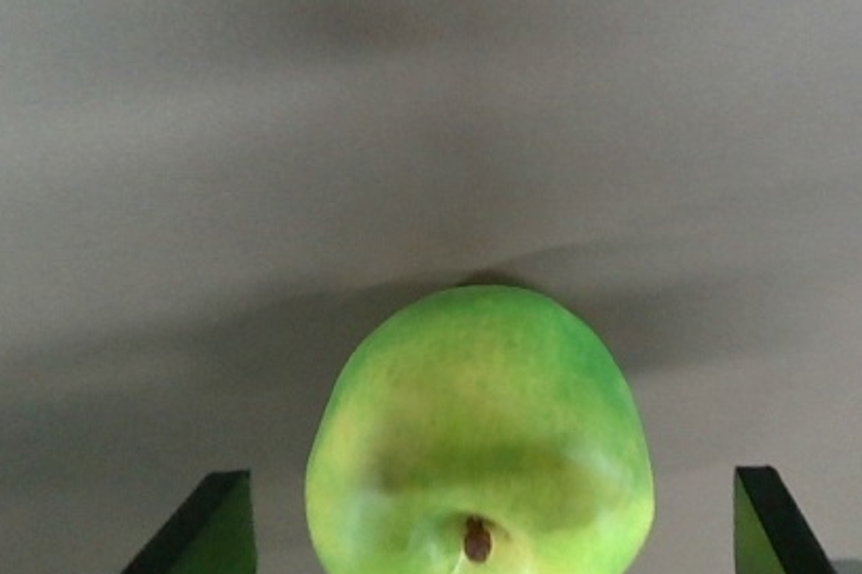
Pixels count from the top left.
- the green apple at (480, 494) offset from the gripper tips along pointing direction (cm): 0.6
